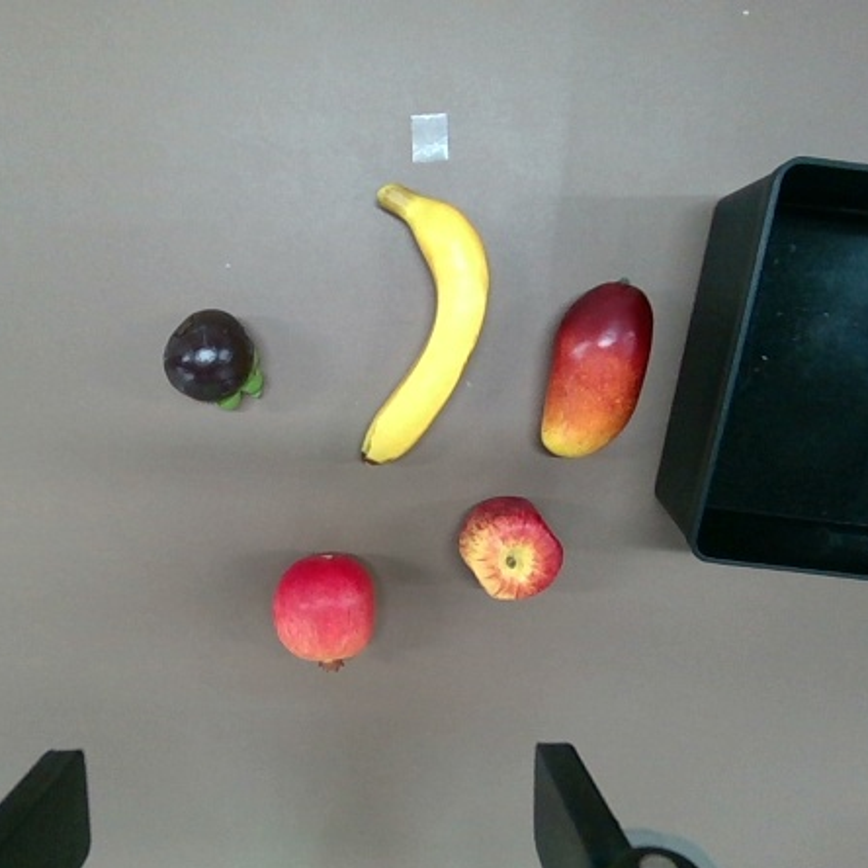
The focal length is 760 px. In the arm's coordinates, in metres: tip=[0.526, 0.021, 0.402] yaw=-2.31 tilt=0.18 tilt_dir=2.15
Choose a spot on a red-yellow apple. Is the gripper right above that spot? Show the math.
Red-yellow apple: at (511, 552)
Where the gripper would land: (372, 424)
Gap right in the picture ≈ 0.095 m
Gap up in the picture ≈ -0.083 m
Picture right, in the arm's axes = (cos(yaw), sin(yaw)) = (cos(-2.31), sin(-2.31)) = (-0.674, -0.739)
Picture up, in the arm's axes = (-sin(yaw), cos(yaw)) = (0.739, -0.674)
Move = gap right · picture right + gap up · picture up = 0.095 · (-0.674, -0.739) + (-0.083) · (0.739, -0.674) = (-0.125, -0.014) m
Target = tip + move = (0.526, 0.021) + (-0.125, -0.014) = (0.401, 0.007) m
Distance to move = √((-0.125)² + (-0.014)²) = 0.126 m
Lined up (within 0.02 m)? 0.126 ≥ 0.02, so no
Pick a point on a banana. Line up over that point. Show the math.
Banana: at (450, 245)
Where the gripper would land: (372, 424)
Gap right in the picture ≈ 0.054 m
Gap up in the picture ≈ 0.119 m
Picture right, in the arm's axes = (cos(yaw), sin(yaw)) = (cos(-2.31), sin(-2.31)) = (-0.674, -0.739)
Picture up, in the arm's axes = (-sin(yaw), cos(yaw)) = (0.739, -0.674)
Move = gap right · picture right + gap up · picture up = 0.054 · (-0.674, -0.739) + 0.119 · (0.739, -0.674) = (0.052, -0.120) m
Target = tip + move = (0.526, 0.021) + (0.052, -0.120) = (0.578, -0.099) m
Distance to move = √(0.052² + (-0.120)²) = 0.131 m
Already lined up (within 0.02 m)? 0.131 ≥ 0.02, so no
